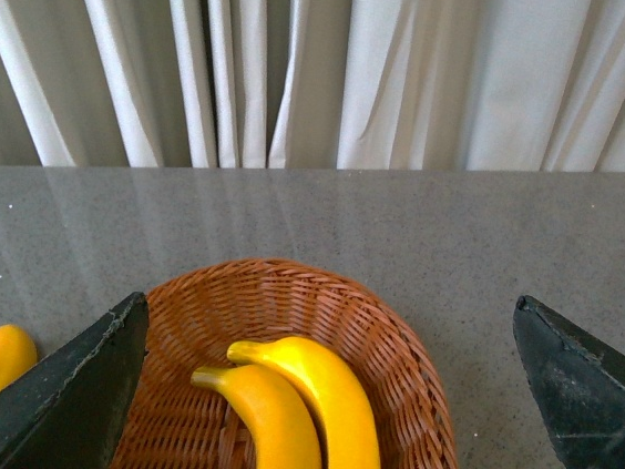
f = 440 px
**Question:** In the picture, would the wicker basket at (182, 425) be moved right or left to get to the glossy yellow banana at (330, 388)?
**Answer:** right

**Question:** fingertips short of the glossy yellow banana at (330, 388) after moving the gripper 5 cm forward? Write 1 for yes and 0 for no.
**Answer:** 1

